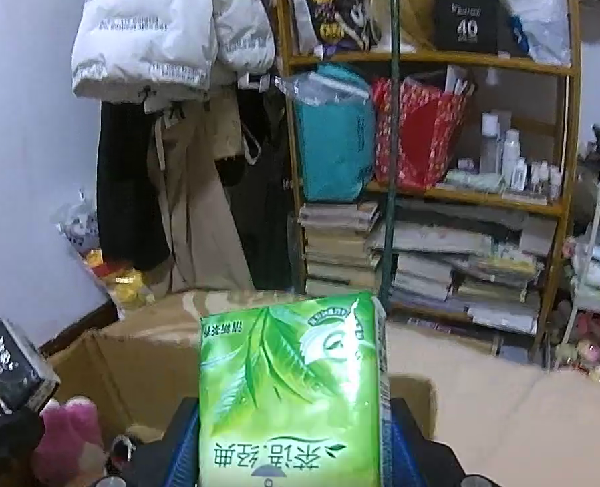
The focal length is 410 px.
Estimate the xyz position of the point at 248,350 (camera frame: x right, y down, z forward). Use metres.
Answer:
(-0.014, 0.028, 0.106)

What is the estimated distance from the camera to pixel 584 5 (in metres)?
0.781

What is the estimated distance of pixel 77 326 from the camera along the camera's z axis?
1.177m

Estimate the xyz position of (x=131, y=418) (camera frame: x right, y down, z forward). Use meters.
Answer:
(-0.148, 0.149, 0.314)

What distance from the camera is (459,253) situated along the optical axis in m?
0.996

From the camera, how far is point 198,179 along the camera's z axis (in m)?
1.060

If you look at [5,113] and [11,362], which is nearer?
[11,362]

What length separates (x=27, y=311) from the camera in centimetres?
102.5

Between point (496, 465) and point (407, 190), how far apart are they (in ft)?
2.475

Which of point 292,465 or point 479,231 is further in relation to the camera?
point 479,231

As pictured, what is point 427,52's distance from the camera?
0.828 m

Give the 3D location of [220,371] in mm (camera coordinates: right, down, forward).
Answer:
(-21, 34, 105)

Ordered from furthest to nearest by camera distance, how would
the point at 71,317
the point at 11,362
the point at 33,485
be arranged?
1. the point at 71,317
2. the point at 33,485
3. the point at 11,362

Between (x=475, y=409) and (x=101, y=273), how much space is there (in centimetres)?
103.3

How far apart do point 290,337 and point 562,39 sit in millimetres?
945

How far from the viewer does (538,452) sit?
0.898ft

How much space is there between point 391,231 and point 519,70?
0.502m

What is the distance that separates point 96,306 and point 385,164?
3.260 ft

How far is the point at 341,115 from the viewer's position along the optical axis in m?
0.902

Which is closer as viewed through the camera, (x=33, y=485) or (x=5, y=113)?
(x=33, y=485)

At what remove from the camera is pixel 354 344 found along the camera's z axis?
98 millimetres

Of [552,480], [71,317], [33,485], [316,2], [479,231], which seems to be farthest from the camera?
[71,317]

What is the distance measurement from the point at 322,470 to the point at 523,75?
1.190 m
